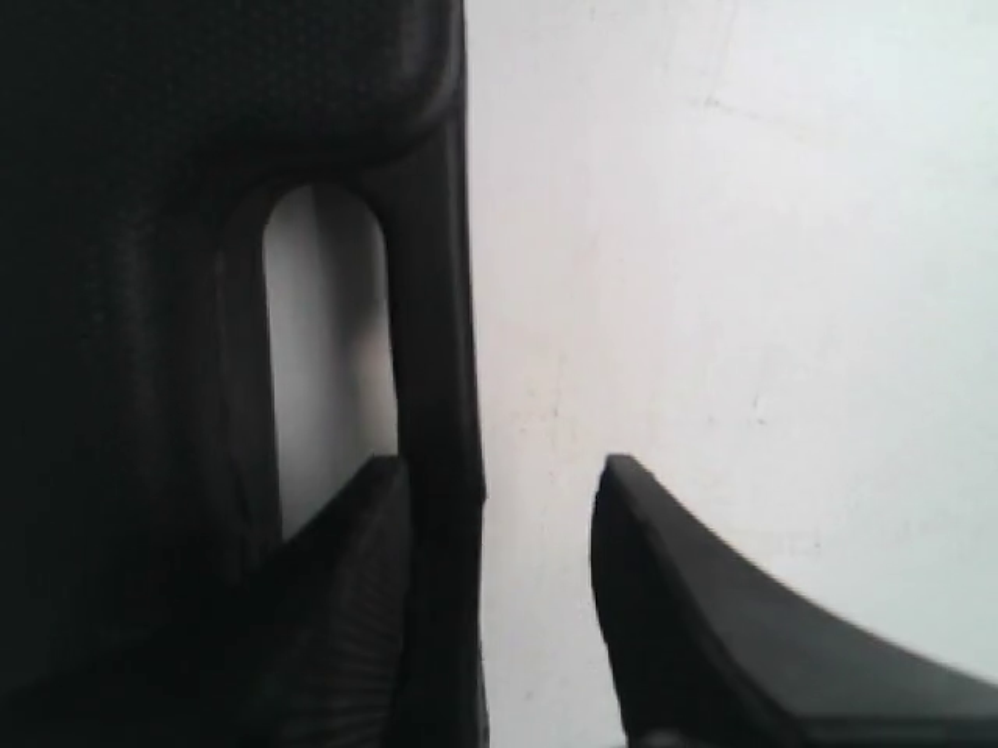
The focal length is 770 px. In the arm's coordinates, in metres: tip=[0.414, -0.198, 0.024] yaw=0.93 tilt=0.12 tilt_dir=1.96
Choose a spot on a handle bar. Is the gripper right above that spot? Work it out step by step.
Handle bar: pixel (432, 343)
Going straight down, the gripper lands at: (489, 427)
Offset right in the image ≈ -0.011 m
Offset up in the image ≈ 0.030 m
Image right, in the arm's axes = (cos(yaw), sin(yaw)) = (cos(0.93), sin(0.93)) = (0.598, 0.802)
Image up, in the arm's axes = (-sin(yaw), cos(yaw)) = (-0.802, 0.598)
Move = offset right × image right + offset up × image up = -0.011 × (0.598, 0.802) + 0.030 × (-0.802, 0.598) = (-0.031, 0.009) m
Target = tip + move = (0.414, -0.198) + (-0.031, 0.009) = (0.383, -0.189) m
Length of the move = √((-0.031)² + 0.009²) = 0.032 m
Lined up (within 0.02 m)? 0.032 ≥ 0.02, so no
